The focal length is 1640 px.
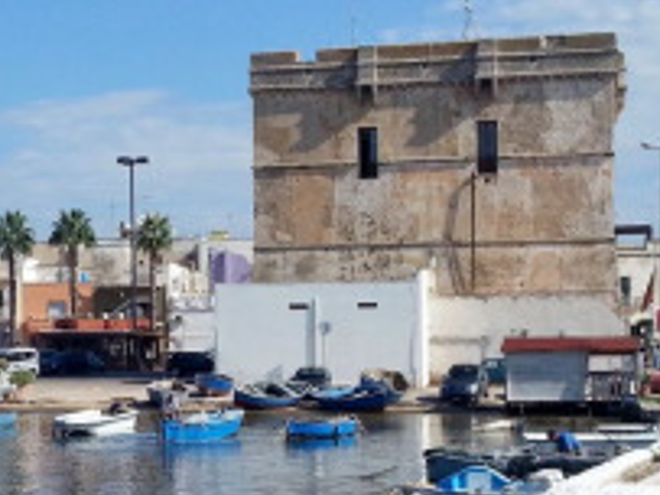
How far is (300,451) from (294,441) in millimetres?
2441

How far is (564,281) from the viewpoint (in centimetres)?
7738

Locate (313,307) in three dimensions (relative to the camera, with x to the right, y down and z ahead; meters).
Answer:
(-0.75, 2.71, 74.04)

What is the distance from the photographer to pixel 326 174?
3108 inches

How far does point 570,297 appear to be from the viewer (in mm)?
75344

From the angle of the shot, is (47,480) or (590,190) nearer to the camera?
(47,480)

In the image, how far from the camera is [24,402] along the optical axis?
71.6 meters

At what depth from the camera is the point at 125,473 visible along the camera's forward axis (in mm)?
45920

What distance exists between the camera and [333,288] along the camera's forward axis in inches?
2913

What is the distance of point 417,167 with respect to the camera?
3084 inches

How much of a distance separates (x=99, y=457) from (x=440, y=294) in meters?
29.9

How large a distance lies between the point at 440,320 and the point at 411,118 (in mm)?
9748

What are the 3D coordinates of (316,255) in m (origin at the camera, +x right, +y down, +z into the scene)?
(-0.65, 0.40, 79.05)

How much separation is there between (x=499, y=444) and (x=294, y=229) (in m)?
29.5

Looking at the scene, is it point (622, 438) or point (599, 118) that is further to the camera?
point (599, 118)

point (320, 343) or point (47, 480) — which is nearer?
point (47, 480)

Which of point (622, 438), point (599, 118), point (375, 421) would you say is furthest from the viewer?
point (599, 118)

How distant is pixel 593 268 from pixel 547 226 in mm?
2841

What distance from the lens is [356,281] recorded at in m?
75.9

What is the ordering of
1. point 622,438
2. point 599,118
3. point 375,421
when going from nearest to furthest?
point 622,438 → point 375,421 → point 599,118

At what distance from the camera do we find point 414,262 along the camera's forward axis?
7840 cm

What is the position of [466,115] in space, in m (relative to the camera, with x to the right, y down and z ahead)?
(6.29, -6.12, 77.93)

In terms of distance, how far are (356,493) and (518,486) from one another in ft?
23.5
